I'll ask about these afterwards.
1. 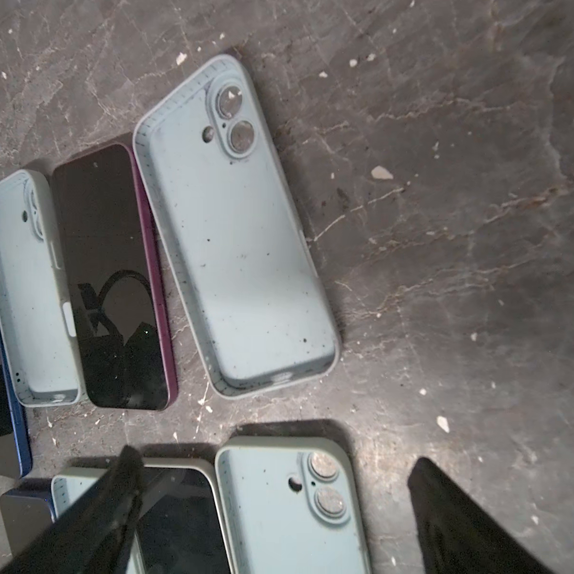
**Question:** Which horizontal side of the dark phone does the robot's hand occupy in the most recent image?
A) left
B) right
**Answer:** B

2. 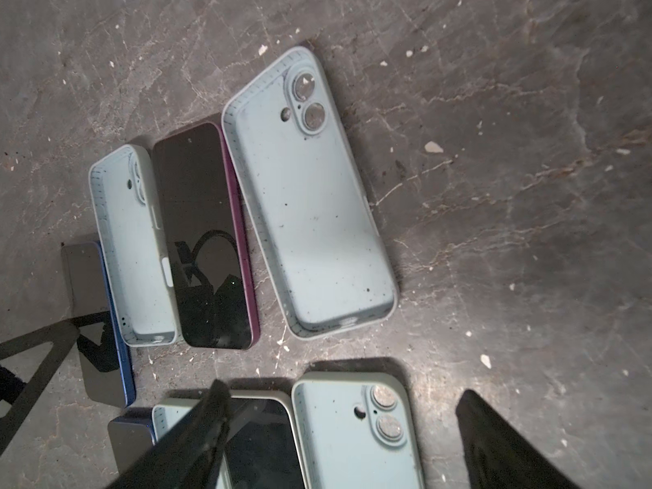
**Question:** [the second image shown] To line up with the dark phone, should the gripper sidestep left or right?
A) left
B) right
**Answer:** A

